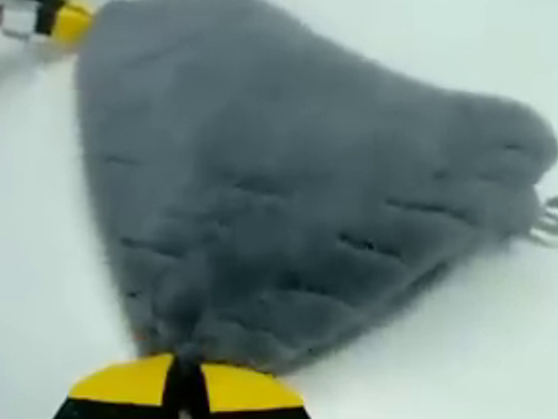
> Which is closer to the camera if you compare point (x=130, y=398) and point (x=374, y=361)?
Point (x=130, y=398)
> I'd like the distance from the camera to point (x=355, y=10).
About 15.1 inches
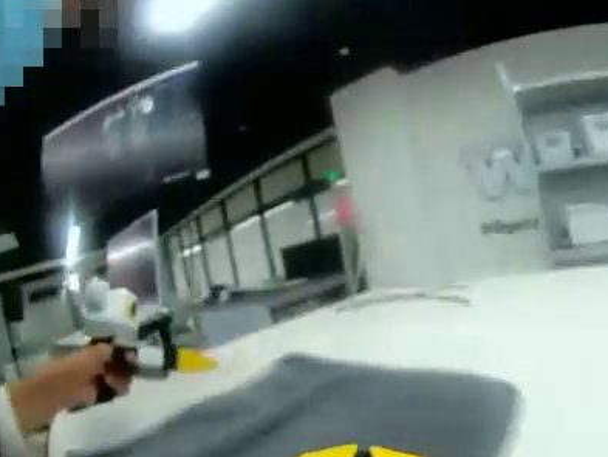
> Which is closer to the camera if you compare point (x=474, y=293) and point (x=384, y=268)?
Point (x=474, y=293)
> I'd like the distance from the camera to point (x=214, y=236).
About 240.0 inches
